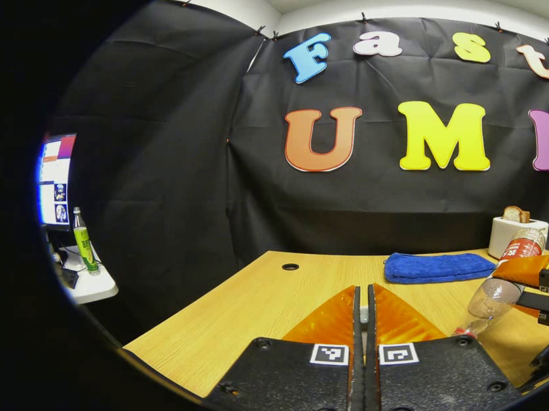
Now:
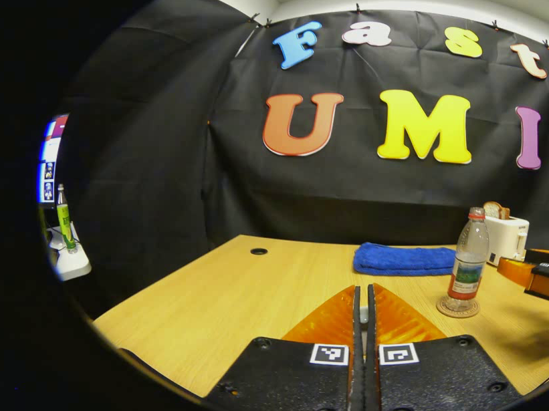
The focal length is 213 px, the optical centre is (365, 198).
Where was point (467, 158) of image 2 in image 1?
[486, 165]
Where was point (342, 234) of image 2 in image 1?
[371, 246]
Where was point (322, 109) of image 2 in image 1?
[342, 124]
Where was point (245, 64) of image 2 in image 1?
[258, 79]
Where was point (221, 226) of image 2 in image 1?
[248, 243]
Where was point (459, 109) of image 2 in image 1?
[475, 116]
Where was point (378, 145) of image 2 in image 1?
[400, 157]
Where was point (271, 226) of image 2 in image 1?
[299, 242]
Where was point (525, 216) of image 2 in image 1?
[544, 217]
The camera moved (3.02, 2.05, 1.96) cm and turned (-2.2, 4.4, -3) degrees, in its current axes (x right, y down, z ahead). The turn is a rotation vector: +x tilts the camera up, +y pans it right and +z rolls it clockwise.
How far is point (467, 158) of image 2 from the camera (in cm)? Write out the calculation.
Same point in image 1: (486, 165)
Lens distortion: too large to triangulate
Depth by eye ≈ 67.2 cm
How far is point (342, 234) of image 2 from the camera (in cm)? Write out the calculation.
Same point in image 1: (371, 246)
Lens distortion: too large to triangulate
Depth by eye ≈ 69.0 cm
